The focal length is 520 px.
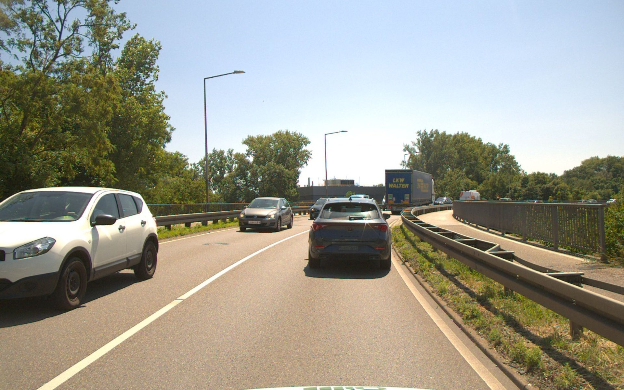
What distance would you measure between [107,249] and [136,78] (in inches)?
720

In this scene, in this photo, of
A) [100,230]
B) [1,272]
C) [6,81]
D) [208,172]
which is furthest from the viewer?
[208,172]

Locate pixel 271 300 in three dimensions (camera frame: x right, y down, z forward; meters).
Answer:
(-0.66, 1.48, 7.54)

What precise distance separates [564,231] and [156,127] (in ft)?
58.3

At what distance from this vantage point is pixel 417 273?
9937mm

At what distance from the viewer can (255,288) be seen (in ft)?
28.5

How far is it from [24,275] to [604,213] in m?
9.64

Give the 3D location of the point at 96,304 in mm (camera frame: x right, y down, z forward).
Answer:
(-3050, 1488, 7258)

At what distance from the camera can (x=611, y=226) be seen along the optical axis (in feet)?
33.0

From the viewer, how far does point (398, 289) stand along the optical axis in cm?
845

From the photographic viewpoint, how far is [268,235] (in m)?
20.3

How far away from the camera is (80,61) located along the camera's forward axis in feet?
56.3

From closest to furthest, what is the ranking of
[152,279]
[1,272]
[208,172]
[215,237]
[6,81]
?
[1,272]
[152,279]
[215,237]
[6,81]
[208,172]

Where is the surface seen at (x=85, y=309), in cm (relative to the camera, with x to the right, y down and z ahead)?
(-302, 147, 685)

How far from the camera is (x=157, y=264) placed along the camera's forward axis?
389 inches

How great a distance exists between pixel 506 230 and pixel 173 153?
20.5m

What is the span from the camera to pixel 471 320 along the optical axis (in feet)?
19.7

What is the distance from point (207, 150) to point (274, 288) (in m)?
25.0

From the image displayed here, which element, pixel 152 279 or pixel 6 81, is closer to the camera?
pixel 152 279

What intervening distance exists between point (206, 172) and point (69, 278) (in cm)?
2568

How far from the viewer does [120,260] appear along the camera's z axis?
27.0 feet

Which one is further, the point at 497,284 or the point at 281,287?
the point at 281,287

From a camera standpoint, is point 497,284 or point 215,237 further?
point 215,237
